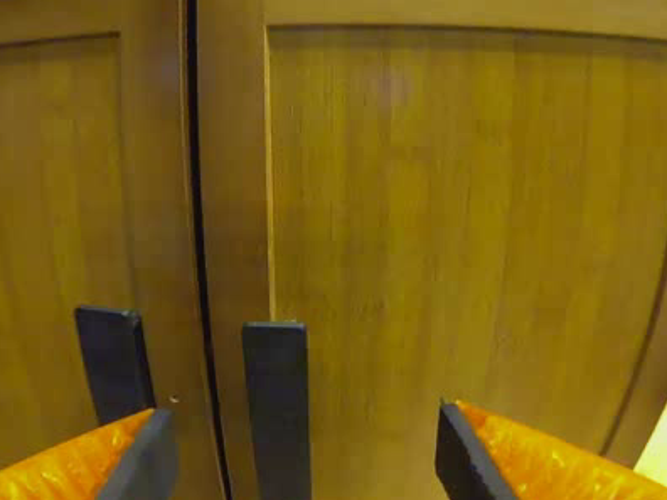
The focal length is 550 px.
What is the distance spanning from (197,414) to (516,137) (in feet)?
0.78

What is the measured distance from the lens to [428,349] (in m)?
0.27

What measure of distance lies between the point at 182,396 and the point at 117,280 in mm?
85

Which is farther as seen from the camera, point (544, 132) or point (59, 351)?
point (59, 351)

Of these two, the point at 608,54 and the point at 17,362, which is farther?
the point at 17,362

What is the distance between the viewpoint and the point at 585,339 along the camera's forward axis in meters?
0.27

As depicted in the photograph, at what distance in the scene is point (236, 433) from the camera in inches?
11.61

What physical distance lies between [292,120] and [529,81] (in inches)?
4.29

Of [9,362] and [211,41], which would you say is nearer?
[211,41]

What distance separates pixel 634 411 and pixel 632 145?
183 mm

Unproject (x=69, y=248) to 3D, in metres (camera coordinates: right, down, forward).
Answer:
(-0.136, 0.003, 0.258)

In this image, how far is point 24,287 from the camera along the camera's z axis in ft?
0.88

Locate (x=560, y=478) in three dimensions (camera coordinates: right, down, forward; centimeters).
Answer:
(5.0, 6.0, 10.4)

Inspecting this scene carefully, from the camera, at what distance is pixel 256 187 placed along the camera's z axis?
24.0 cm

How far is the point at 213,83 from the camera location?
0.732 feet

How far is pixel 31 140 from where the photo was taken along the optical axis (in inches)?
9.34

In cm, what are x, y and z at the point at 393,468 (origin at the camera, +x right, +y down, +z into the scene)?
(3.7, 15.3, 30.6)

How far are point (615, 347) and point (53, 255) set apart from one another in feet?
1.02

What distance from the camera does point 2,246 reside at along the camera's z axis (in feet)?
0.85

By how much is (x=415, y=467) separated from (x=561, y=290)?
14.9 centimetres

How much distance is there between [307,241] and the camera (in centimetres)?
25.0
